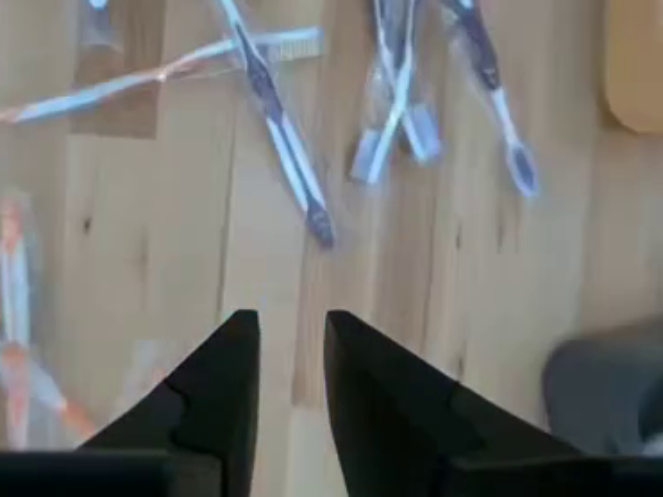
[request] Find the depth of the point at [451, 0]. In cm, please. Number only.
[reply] 34.4
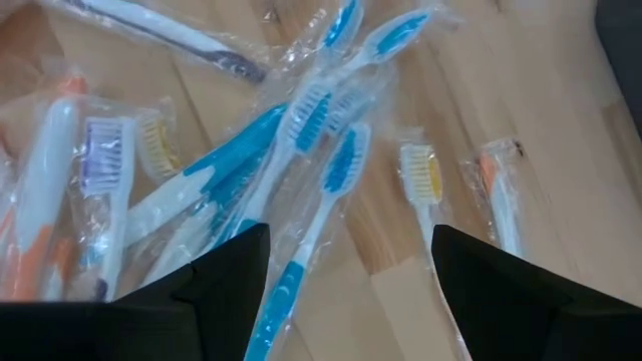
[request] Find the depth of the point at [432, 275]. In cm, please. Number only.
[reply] 16.9
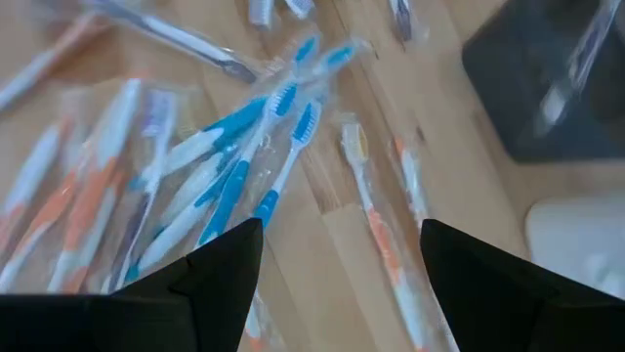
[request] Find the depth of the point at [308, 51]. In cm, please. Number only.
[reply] 23.5
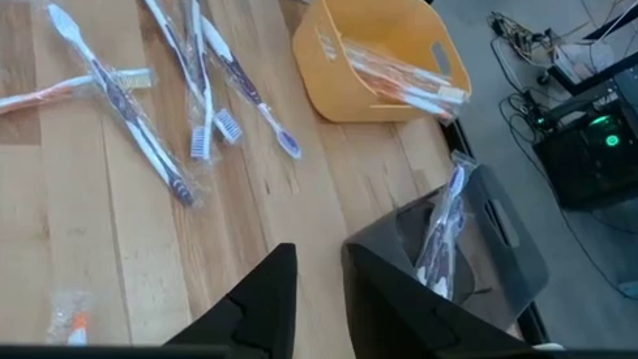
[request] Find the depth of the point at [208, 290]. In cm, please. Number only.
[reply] 31.5
